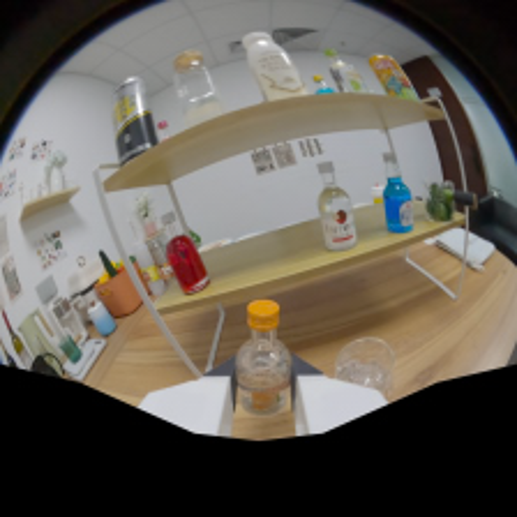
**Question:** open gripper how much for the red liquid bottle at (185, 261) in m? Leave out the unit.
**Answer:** 0.033

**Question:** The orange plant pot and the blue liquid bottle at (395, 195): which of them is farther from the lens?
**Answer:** orange plant pot

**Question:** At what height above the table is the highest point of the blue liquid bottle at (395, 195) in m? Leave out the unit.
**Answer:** 0.244

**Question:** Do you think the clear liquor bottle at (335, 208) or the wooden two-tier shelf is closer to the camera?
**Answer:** clear liquor bottle

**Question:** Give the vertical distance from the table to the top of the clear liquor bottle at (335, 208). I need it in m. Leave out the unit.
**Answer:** 0.250

